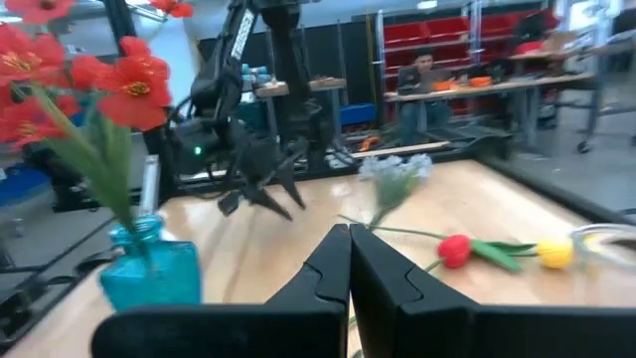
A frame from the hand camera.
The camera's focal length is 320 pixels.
1. Which way should a wrist camera swing, left or right, to re-center its view from the blue vase to the red tulip at <453, 249>?
Right.
2. To tow the red tulip at <453, 249> over to the yellow tulip at <555, 255>, which way should the robot drag it, left or right?
Right.
3. To keep the blue vase in view, which half of the photo should you cover, the right or left?
Right.
4. Turn this picture through a half turn: is the yellow tulip at <555, 255> then on the left or right of it?
Left.
